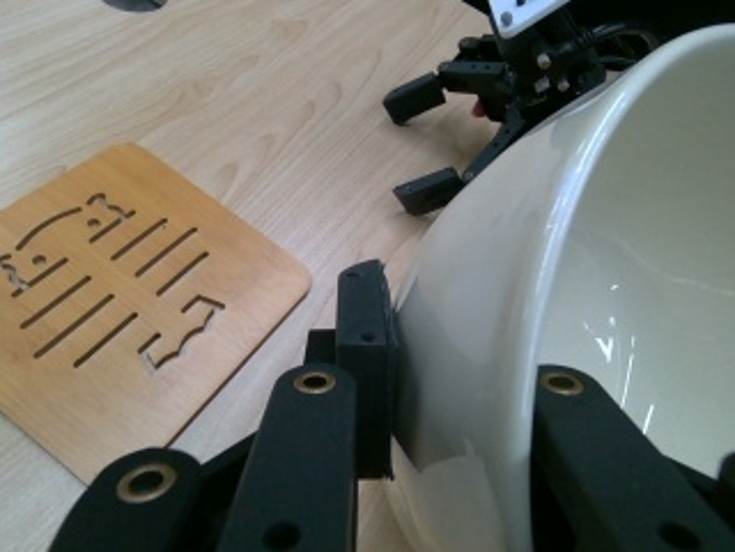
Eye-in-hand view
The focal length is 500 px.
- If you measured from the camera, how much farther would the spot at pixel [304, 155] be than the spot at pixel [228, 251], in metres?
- About 0.058 m further away.
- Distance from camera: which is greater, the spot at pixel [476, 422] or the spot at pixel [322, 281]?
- Looks like the spot at pixel [322, 281].
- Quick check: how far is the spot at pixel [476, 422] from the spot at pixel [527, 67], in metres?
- They're about 0.247 m apart.
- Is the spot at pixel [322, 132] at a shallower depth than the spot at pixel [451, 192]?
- No
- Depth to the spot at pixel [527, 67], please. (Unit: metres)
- Depth: 0.263 m.
